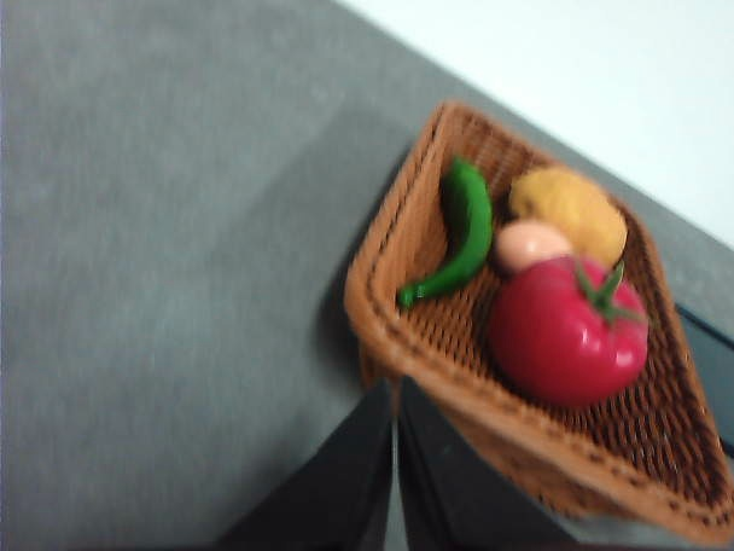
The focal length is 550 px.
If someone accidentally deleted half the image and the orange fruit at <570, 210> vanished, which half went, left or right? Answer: Right
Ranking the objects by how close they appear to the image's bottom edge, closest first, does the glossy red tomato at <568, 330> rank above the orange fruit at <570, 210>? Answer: Yes
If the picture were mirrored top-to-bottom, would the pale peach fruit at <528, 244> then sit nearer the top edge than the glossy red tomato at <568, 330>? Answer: No
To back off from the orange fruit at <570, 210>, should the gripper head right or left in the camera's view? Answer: Left
